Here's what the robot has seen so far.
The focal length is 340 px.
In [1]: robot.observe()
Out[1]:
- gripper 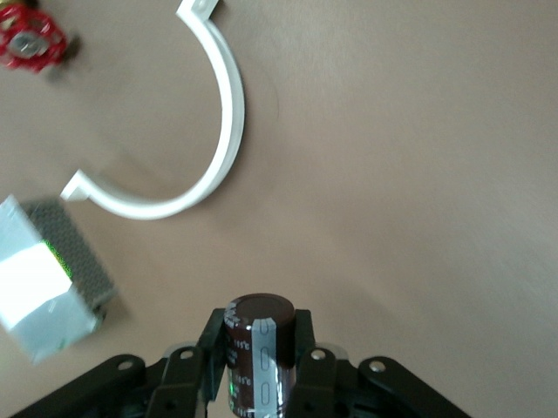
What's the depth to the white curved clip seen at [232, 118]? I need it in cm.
roughly 22.8 centimetres
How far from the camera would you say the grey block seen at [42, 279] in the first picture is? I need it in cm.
roughly 28.6 centimetres
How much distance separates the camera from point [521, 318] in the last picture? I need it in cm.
roughly 23.2 centimetres
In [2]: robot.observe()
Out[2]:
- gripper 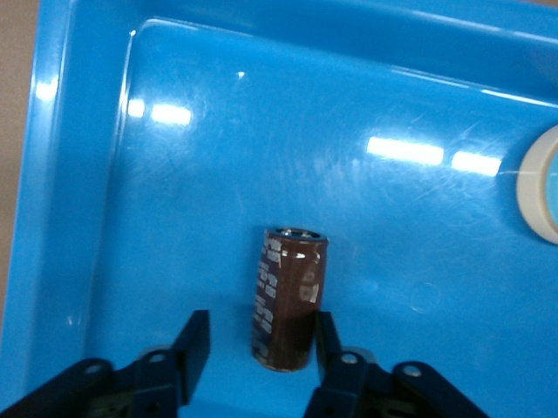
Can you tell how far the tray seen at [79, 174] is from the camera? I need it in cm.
roughly 15.1 centimetres
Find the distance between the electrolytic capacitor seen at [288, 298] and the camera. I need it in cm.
roughly 14.9 centimetres
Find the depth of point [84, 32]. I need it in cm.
roughly 13.9 centimetres
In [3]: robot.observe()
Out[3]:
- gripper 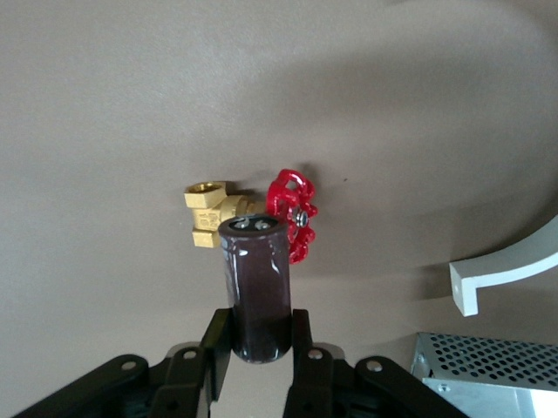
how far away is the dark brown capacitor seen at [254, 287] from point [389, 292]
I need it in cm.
roughly 11.8 centimetres
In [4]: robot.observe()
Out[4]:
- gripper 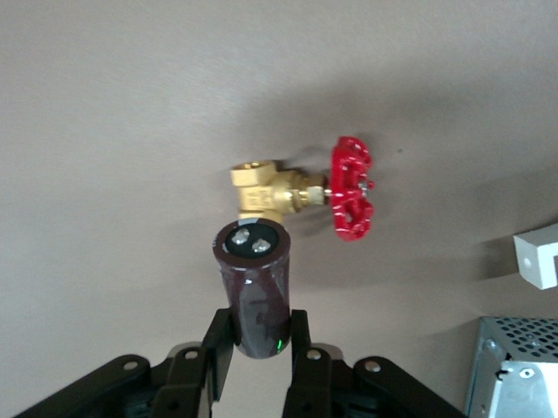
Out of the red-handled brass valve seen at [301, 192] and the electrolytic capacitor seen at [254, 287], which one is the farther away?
the red-handled brass valve
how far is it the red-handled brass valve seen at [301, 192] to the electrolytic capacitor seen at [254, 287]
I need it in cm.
roughly 6.2 centimetres
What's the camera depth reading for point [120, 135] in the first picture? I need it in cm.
roughly 27.8 centimetres
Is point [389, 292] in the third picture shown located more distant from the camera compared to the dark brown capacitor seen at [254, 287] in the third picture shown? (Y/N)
Y
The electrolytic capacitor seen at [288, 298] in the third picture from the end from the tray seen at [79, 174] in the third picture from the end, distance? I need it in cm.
roughly 10.9 centimetres
